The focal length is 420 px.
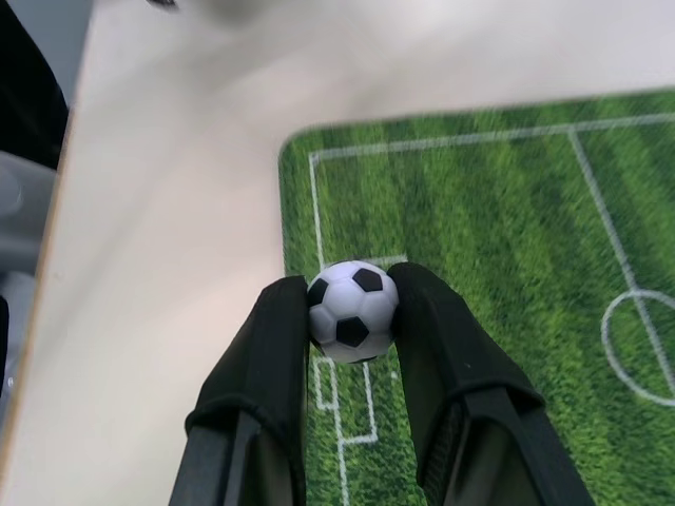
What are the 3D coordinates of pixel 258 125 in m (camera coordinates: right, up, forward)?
(-0.031, 0.053, 0.176)

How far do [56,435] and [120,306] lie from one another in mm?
44

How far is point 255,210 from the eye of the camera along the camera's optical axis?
16.0 centimetres

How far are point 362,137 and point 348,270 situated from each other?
9.5cm

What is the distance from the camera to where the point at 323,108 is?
180 mm

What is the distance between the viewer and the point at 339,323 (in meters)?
0.085

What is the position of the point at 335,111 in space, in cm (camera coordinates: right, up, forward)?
(0.2, 6.0, 17.9)

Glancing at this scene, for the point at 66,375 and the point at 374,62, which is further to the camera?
the point at 374,62

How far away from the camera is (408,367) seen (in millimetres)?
81

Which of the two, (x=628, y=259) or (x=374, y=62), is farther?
(x=374, y=62)

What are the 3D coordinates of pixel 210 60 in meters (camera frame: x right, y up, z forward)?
(-0.056, 0.089, 0.193)

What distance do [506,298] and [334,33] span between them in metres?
0.146

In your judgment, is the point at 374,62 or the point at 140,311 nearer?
the point at 140,311

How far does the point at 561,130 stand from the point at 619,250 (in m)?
0.054

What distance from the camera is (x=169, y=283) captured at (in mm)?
151

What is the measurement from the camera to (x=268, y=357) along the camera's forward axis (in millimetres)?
66

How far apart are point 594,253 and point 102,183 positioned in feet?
0.617

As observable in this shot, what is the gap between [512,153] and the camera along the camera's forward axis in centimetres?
16.7

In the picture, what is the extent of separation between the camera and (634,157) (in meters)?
0.162

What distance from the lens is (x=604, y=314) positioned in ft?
0.460

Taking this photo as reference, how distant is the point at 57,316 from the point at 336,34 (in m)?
0.170
